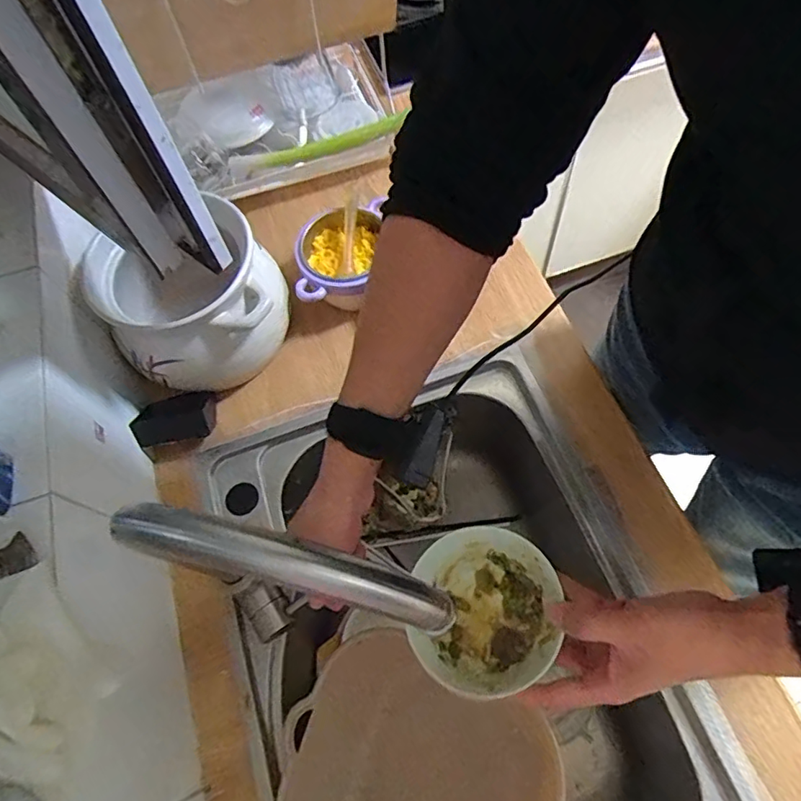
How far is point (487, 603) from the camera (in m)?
0.400
